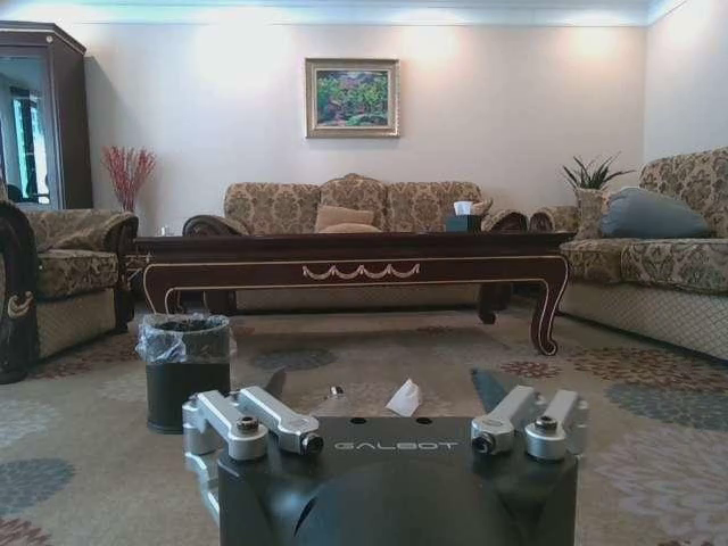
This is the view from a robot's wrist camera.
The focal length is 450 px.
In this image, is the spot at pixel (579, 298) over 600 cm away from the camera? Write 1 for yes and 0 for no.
0
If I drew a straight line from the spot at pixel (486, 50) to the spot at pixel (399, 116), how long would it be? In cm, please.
95.1
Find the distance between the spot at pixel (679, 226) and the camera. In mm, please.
2185
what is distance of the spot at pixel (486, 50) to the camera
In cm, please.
384.1
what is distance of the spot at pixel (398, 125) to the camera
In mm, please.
3835
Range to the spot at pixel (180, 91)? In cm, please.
372.9
